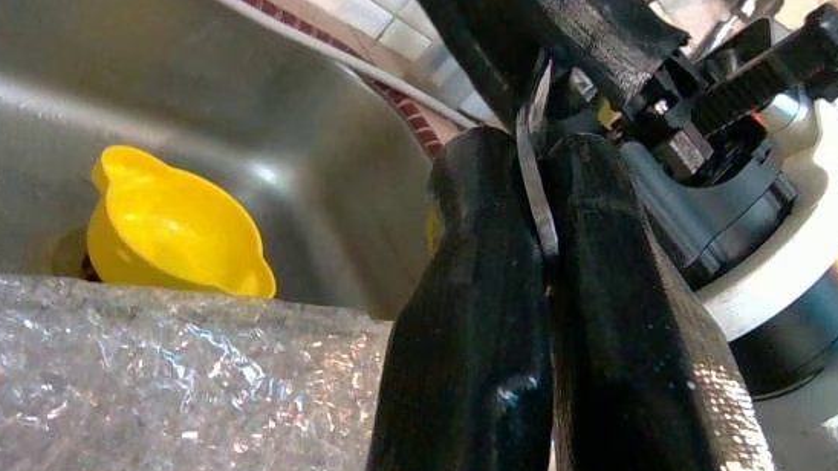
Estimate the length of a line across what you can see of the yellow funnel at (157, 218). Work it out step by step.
Actual size ≈ 10.4 cm
Edge pixels: (94, 212), (257, 228)
Size in pixels = √((257 − 94)² + (228 − 212)²) = 164 px
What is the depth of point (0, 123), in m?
0.403
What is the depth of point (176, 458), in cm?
14.6
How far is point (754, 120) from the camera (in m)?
0.146
